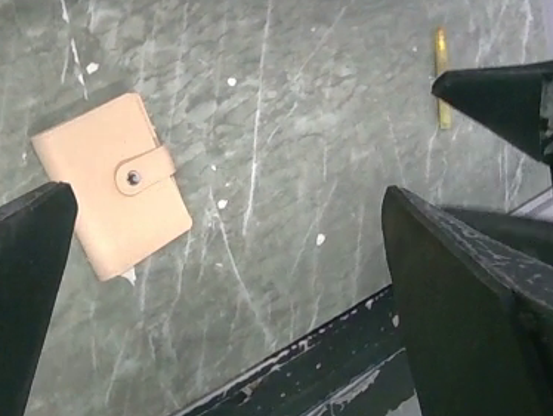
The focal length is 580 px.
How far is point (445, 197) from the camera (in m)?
0.605
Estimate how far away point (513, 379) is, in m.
0.076
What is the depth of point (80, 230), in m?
0.370
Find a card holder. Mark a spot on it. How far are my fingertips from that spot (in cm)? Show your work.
Where the fingertips would meet: pixel (254, 198), depth ≈ 14.9 cm
Card holder: pixel (105, 151), depth ≈ 37.8 cm
Ahead = object depth - fingertip depth = 37.8 - 14.9 = 22.9 cm
Right of the fingertips ≈ -9.5 cm
Down from the fingertips ≈ -0.2 cm
Straight-line distance = √(ahead² + right² + down²) = √(22.9² + (-9.5)² + (-0.2)²) = 24.8 cm
